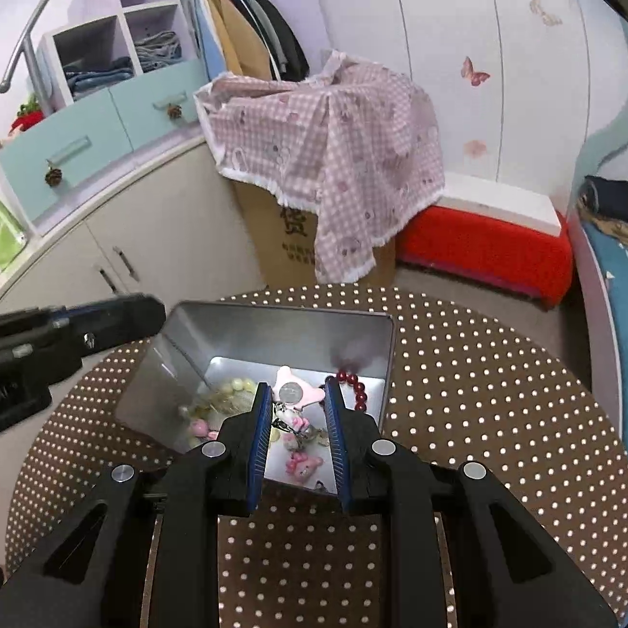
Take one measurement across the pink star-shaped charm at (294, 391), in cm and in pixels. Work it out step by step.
Real span: about 1.9 cm
Opposite edges: (276, 379), (312, 403)
Apparent span = sqrt((312 - 276)^2 + (403 - 379)^2) = 43 px
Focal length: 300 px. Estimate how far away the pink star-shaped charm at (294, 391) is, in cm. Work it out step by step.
Distance from the camera = focal length * real span / apparent span = 300 * 1.9 / 43 = 13.3 cm
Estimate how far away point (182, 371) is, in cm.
20.5
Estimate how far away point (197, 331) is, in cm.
21.4
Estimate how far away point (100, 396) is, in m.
0.24
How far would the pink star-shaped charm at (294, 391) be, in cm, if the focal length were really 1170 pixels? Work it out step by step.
Distance from the camera = focal length * real span / apparent span = 1170 * 1.9 / 43 = 51.7 cm
